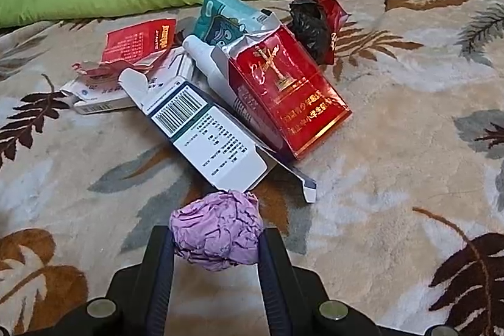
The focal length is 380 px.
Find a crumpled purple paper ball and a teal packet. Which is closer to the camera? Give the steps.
Crumpled purple paper ball: pixel (216, 231), depth ≈ 11.8 cm
Teal packet: pixel (219, 22), depth ≈ 27.7 cm
Compare the depths: 11.8 < 27.7
Closer to the camera: crumpled purple paper ball
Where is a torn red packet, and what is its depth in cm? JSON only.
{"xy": [136, 42], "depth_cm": 31.9}
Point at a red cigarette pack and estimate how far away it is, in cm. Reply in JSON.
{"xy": [288, 94], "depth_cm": 23.0}
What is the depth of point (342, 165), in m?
0.224
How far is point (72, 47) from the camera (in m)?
0.430
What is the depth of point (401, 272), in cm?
16.1
